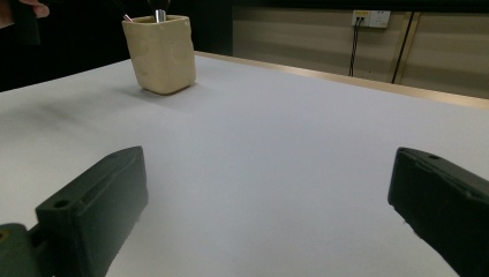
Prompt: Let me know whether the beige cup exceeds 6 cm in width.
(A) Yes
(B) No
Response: A

